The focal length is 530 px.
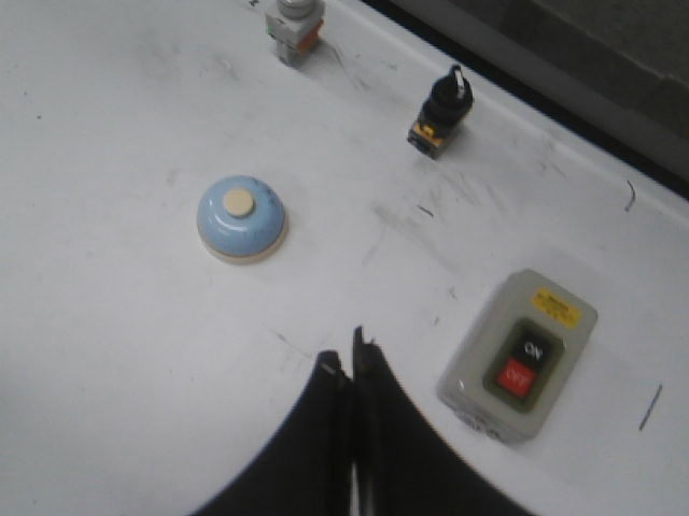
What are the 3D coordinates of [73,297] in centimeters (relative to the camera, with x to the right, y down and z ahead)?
(-17.8, 3.4, 35.5)

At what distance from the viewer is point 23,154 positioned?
0.385 m

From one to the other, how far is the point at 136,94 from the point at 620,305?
0.394 metres

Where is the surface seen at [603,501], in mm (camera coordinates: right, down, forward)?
(168, 164, 342)

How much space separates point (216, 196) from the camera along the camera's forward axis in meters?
0.350

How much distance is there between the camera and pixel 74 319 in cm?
35.0

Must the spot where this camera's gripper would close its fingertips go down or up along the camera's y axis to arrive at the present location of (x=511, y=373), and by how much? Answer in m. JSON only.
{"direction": "down", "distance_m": 0.043}

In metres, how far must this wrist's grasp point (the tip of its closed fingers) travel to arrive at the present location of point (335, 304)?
0.253

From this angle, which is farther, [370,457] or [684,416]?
[684,416]

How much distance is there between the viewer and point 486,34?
41.8 cm

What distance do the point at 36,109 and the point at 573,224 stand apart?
41.2 cm

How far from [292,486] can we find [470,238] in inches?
13.61

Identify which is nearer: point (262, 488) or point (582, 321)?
point (262, 488)

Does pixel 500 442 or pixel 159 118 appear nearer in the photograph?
pixel 500 442

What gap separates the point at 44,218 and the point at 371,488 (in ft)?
1.214

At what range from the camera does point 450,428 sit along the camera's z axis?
0.348 metres

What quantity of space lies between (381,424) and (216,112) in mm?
369

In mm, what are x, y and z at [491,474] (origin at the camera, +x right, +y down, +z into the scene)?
(96, 146, 341)

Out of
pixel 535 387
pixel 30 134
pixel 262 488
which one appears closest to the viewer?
pixel 262 488

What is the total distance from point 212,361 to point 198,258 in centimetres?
7.3

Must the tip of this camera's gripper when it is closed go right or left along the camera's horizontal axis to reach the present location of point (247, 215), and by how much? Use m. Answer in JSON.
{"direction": "left", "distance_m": 0.064}

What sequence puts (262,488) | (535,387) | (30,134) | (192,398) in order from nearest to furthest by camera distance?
(262,488) → (535,387) → (192,398) → (30,134)

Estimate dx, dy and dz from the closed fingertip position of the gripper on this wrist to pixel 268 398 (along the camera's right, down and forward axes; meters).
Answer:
(-0.050, 0.067, 0.229)

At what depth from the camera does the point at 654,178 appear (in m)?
0.424

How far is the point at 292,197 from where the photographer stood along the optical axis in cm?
39.4

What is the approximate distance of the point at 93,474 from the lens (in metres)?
0.321

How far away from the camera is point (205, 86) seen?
1.370ft
